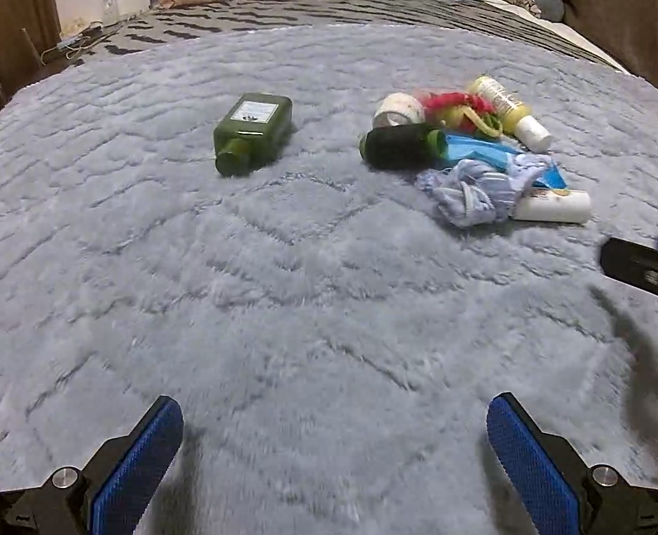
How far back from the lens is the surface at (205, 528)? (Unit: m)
Around 0.094 metres.

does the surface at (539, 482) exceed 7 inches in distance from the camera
No.

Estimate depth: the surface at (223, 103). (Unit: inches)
12.0 inches from the camera.

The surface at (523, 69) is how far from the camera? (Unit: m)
0.413 metres from the camera.

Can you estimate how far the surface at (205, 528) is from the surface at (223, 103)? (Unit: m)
Just about 0.316 metres.

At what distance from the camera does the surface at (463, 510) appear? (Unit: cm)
About 9.9 centimetres from the camera.

